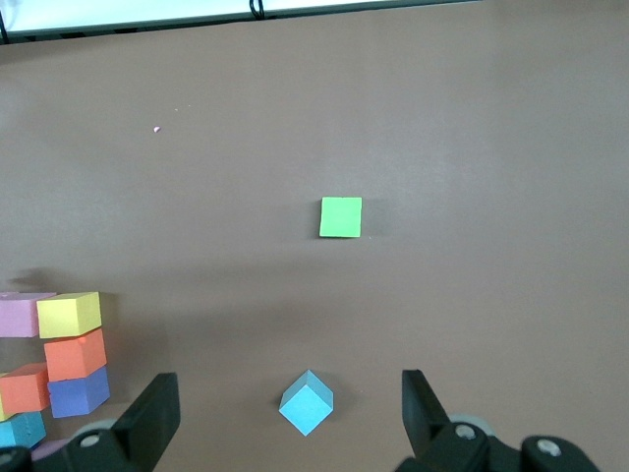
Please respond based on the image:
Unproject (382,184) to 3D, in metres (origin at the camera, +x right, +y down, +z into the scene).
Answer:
(0.107, -0.086, 0.615)

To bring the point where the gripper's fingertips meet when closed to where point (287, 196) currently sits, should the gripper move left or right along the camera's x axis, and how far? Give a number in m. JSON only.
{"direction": "left", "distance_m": 0.037}

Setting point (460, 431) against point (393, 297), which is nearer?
point (460, 431)

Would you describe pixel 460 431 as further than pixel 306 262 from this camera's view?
No

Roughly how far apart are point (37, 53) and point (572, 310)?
3.199 ft

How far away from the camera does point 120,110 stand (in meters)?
0.625

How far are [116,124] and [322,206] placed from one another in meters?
0.375

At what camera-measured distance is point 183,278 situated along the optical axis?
25.06 inches

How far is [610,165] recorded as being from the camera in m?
0.599

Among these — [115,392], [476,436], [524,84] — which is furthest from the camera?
[115,392]

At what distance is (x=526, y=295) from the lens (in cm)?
61.5

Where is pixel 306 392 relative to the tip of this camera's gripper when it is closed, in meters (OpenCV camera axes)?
(-0.005, 0.178, 0.417)

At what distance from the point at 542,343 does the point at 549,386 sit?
0.244 ft

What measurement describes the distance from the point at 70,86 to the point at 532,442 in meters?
0.767

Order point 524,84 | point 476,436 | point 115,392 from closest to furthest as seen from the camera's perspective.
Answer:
point 476,436 < point 524,84 < point 115,392

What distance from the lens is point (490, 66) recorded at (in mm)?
599

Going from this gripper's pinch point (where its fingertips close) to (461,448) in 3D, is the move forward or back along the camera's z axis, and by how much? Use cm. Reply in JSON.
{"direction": "back", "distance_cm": 6.6}

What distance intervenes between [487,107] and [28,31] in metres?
0.748

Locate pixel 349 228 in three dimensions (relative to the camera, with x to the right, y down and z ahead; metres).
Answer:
(0.048, -0.013, 0.563)

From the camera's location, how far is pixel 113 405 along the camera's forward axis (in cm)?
65.4

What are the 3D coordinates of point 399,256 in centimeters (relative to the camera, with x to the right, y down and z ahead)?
(13.5, 3.0, 62.0)

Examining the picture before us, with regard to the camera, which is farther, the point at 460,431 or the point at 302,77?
the point at 302,77

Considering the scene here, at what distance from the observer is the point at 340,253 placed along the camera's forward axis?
62.4 cm

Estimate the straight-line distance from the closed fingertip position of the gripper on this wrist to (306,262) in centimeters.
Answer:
46.4

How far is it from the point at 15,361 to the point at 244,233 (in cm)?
46.4

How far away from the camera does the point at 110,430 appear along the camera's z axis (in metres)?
0.108

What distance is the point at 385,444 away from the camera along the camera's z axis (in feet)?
2.092
